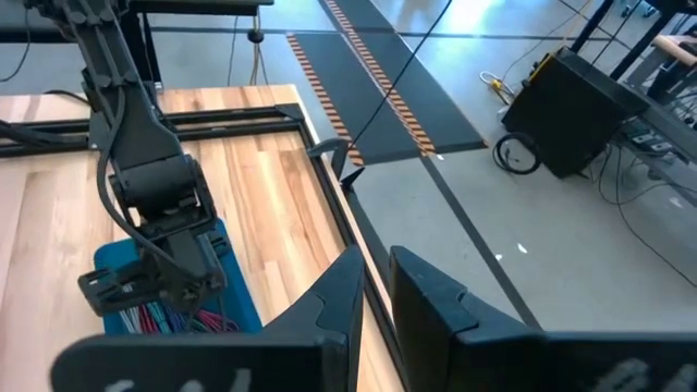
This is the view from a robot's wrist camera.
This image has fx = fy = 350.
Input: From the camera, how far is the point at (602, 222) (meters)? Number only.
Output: 2.27
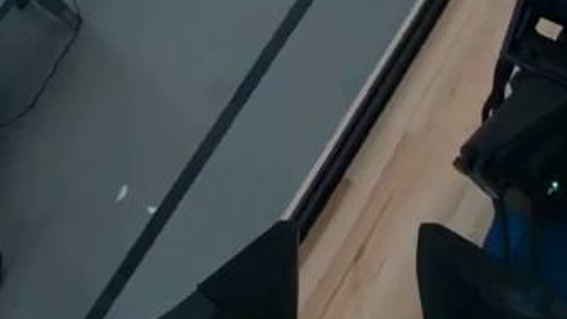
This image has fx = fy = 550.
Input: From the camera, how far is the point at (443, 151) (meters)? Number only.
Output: 0.57
